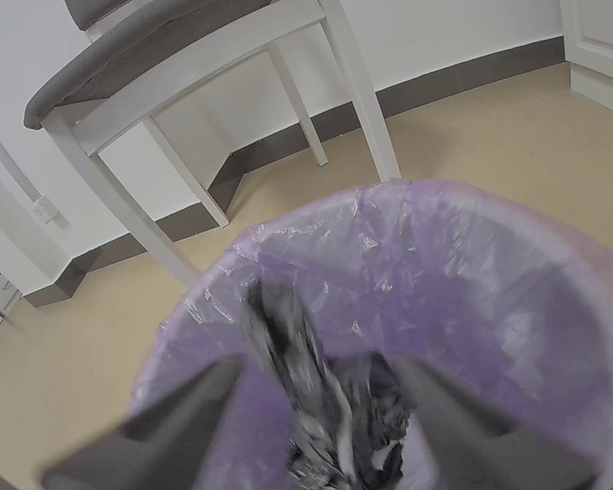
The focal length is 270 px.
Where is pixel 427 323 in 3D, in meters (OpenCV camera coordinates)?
(0.083, 0.056, 0.178)

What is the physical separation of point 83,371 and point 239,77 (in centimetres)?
93.0

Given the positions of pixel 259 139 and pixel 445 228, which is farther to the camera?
pixel 259 139

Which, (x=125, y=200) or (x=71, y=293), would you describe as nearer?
(x=125, y=200)

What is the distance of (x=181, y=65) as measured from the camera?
0.231 meters

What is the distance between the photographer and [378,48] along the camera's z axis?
2.114ft

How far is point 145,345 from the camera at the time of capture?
0.540m

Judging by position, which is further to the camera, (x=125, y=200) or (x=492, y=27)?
(x=492, y=27)

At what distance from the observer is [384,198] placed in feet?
0.524

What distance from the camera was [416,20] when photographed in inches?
22.65

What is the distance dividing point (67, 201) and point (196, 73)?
2.853 ft

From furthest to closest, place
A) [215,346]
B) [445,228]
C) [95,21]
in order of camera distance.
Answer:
[95,21], [215,346], [445,228]

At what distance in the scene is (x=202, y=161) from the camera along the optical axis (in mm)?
728

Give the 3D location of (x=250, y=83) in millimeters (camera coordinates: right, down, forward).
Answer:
(-172, -481, 733)

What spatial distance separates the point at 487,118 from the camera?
1.822ft

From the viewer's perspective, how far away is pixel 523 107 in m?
0.520

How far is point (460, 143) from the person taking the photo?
0.540 m

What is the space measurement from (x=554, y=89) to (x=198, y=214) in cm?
105.6

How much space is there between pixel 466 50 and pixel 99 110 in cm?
90.4

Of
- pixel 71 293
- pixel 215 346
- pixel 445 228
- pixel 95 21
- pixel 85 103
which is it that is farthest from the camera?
pixel 71 293

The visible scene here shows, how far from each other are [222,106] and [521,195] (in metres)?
0.831

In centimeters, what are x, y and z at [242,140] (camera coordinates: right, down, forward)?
(-21.5, -34.7, 86.2)

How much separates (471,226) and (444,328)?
77mm
